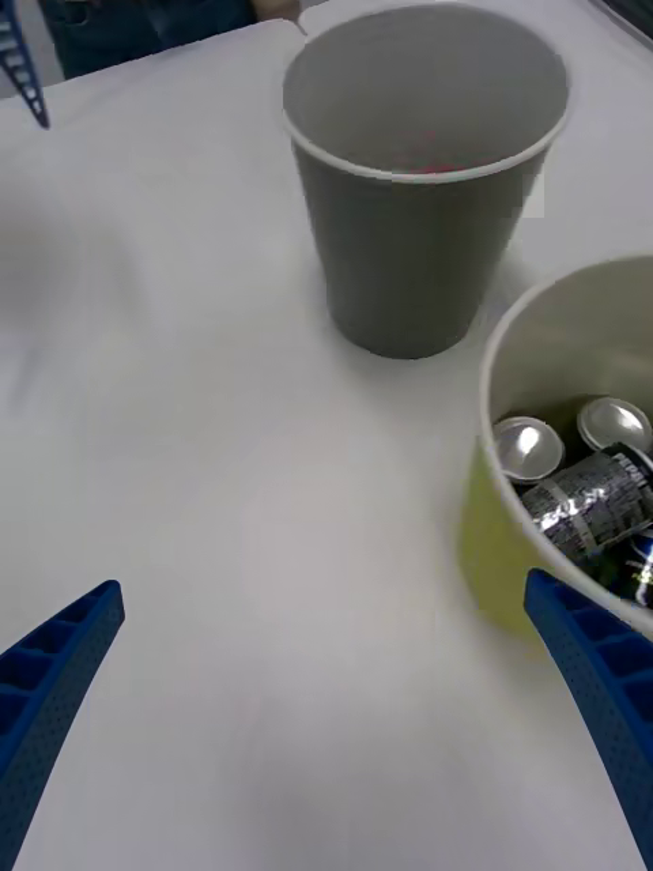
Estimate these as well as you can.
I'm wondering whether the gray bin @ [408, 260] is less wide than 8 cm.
Nope
